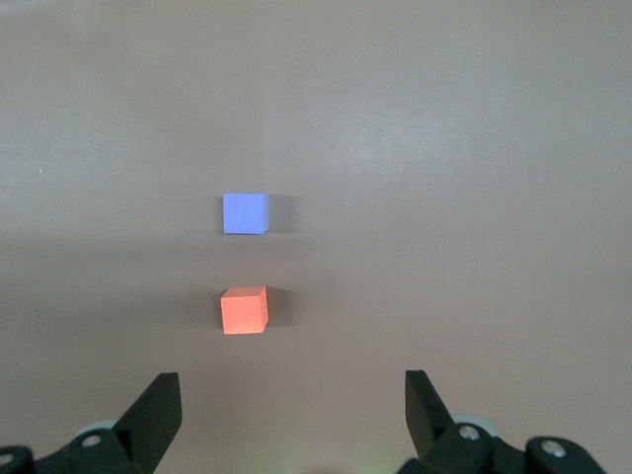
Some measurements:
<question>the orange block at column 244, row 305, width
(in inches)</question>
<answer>Roughly 2.8 inches.</answer>
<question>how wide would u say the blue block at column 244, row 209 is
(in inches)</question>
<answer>About 2.6 inches across.</answer>
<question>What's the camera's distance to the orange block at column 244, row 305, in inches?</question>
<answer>It's about 23.7 inches away.</answer>
